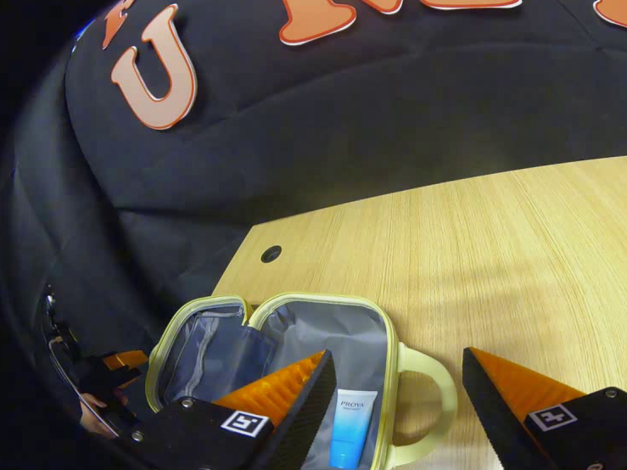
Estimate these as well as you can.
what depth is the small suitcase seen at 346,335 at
Maybe 13.7 inches.

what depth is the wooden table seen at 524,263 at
Maybe 11.0 inches.

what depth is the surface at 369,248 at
Maybe 17.8 inches.

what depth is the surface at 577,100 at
Maybe 8.8 inches.

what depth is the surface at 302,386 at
Maybe 4.3 inches.

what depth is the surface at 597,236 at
Maybe 9.0 inches.

